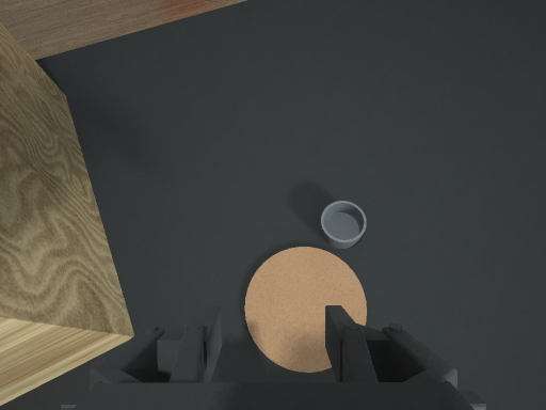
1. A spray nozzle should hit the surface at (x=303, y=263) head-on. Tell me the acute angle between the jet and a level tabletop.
Approx. 90°.
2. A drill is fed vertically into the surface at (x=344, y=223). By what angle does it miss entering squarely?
Approx. 0°.
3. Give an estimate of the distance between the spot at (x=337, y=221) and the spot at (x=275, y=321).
Approx. 9.4 cm.
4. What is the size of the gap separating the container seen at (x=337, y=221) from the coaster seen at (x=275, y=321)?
Approx. 0.6 cm.
